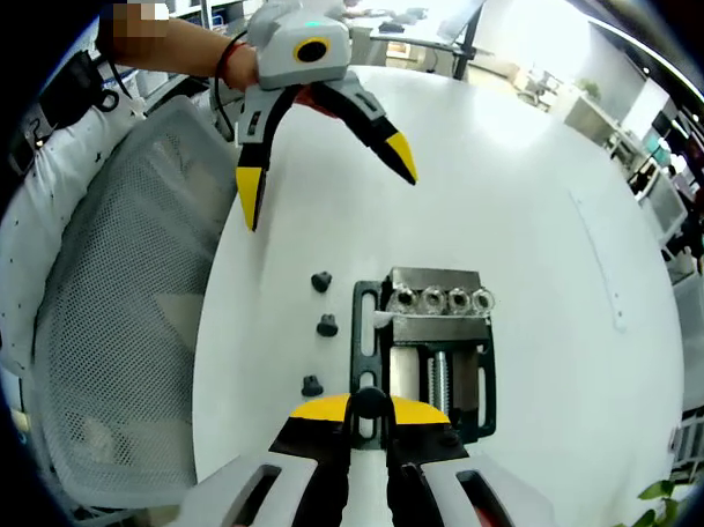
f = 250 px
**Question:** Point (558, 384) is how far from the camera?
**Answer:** 18.2 cm.

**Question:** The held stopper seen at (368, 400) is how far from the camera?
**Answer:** 11.5 cm.

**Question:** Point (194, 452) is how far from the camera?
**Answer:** 15.1 cm.

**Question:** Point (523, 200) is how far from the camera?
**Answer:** 30.4 cm.

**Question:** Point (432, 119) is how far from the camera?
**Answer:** 38.8 cm.

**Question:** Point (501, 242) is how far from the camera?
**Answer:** 26.5 cm.

